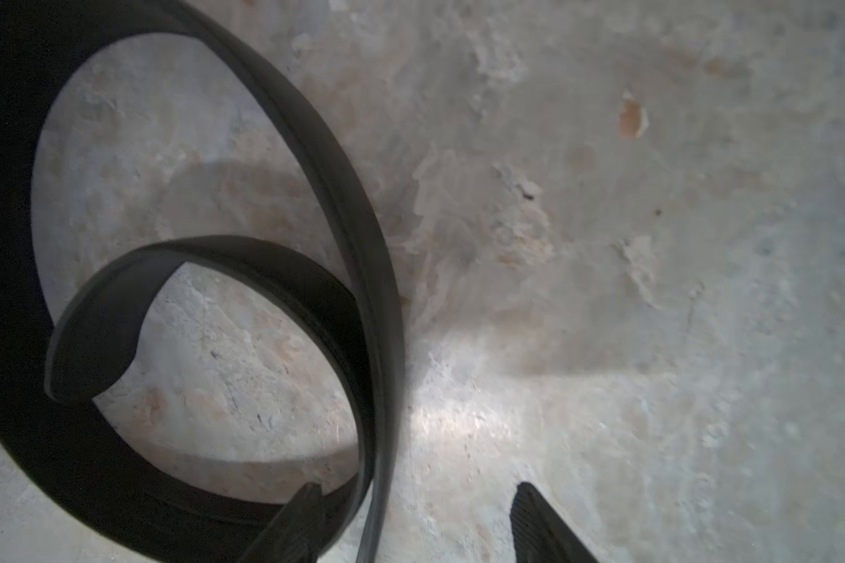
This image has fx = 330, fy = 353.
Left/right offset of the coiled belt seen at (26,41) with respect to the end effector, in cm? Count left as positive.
+13.9

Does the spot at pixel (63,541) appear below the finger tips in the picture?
yes

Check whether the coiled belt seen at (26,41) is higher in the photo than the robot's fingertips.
yes

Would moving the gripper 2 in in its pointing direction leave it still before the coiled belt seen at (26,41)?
yes

